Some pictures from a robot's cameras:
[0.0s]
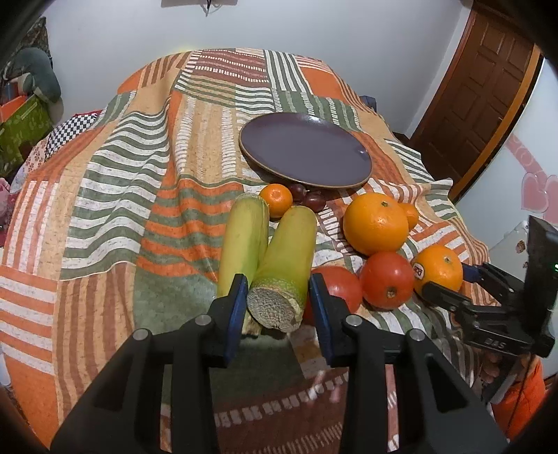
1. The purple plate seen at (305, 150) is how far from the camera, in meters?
0.288
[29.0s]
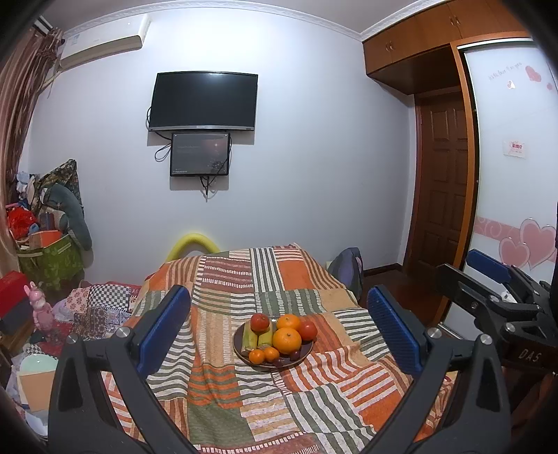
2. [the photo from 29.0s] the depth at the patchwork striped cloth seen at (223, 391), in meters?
0.315
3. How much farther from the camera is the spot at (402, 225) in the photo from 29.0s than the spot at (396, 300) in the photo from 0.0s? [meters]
1.975
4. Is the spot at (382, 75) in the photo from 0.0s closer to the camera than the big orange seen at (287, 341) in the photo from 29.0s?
No.
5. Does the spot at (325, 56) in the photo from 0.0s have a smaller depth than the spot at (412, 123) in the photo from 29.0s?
Yes.
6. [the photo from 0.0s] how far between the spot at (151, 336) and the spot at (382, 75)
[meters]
1.919
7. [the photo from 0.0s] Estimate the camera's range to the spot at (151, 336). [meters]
0.064
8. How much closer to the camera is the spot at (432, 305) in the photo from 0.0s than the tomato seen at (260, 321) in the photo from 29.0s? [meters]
0.291
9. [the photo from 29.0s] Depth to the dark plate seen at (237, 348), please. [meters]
0.432
